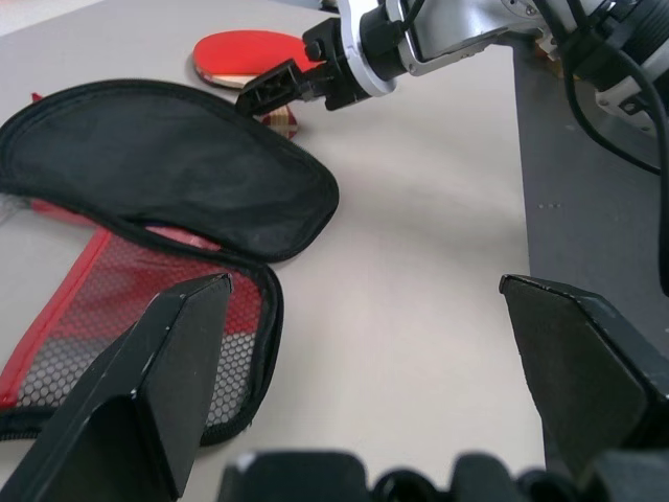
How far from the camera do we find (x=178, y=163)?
34.4 cm

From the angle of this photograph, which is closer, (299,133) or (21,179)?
(21,179)

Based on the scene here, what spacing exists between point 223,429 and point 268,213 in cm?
16.2

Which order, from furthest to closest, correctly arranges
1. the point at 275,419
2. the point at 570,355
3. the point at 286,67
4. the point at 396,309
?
the point at 286,67 > the point at 396,309 > the point at 275,419 > the point at 570,355

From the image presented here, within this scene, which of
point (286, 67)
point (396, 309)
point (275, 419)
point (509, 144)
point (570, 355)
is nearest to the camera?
point (570, 355)

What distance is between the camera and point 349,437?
207mm

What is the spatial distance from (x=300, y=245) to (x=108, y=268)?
0.399ft

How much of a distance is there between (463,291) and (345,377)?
10.8 cm

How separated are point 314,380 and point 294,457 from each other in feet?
0.604

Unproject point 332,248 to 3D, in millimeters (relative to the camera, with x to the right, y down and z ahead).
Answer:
(-1, -3, 301)

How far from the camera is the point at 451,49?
0.918 ft

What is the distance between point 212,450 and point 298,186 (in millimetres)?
207

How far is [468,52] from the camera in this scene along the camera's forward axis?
11.43 inches

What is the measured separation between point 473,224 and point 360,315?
5.43 inches

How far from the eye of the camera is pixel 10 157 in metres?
0.321

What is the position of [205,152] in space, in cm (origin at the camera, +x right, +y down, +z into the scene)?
(-11.3, -8.8, 35.8)

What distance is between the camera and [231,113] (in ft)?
1.294

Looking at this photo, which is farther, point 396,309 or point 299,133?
point 299,133

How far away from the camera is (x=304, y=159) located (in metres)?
0.359

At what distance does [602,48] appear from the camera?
235 mm

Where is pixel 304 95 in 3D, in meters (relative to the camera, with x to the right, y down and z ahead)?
(-0.025, -0.134, 0.350)

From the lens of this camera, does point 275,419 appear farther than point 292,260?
No

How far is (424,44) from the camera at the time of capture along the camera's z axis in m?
0.286
